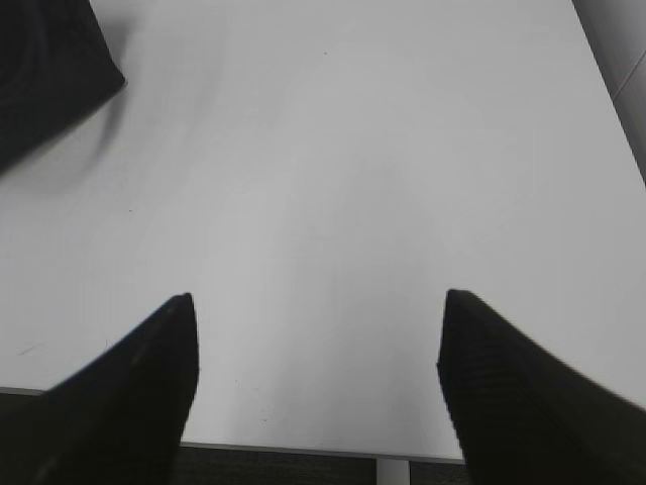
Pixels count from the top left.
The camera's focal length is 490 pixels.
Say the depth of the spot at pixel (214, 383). 0.327 m
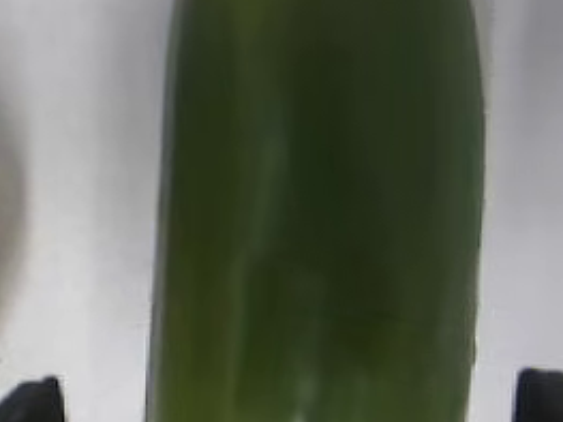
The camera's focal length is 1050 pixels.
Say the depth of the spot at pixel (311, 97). 0.132 m
